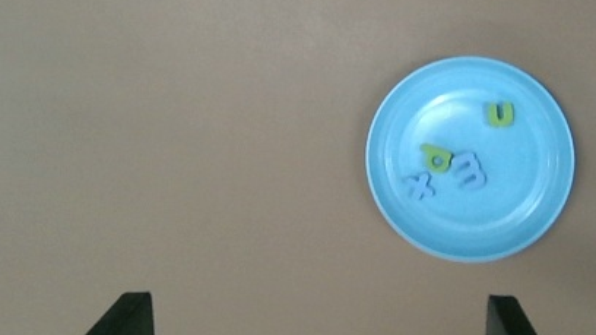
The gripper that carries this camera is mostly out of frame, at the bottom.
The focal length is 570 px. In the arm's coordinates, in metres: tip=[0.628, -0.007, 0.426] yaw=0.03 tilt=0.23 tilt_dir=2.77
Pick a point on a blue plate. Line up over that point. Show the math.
Blue plate: pixel (469, 142)
Going straight down, the gripper lands at: (433, 173)
Gap right in the picture: about 0.037 m
Gap up in the picture: about 0.031 m
Picture right, in the arm's axes = (cos(yaw), sin(yaw)) = (cos(0.03), sin(0.03)) = (1.000, 0.030)
Picture up, in the arm's axes = (-sin(yaw), cos(yaw)) = (-0.030, 1.000)
Move = gap right * picture right + gap up * picture up = 0.037 * (1.000, 0.030) + 0.031 * (-0.030, 1.000) = (0.036, 0.032) m
New position = tip + move = (0.628, -0.007) + (0.036, 0.032) = (0.664, 0.025) m
Distance to move = sqrt(0.036^2 + 0.032^2) = 0.048 m
Already lined up (within 0.02 m)? 0.048 >= 0.02, so no
